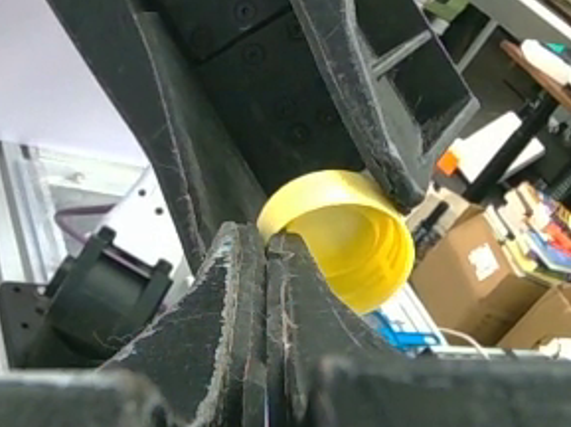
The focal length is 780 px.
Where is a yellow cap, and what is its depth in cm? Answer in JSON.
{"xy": [354, 236], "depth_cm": 15.4}
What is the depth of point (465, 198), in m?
3.163
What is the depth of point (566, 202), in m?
3.710
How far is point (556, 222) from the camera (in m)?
2.658
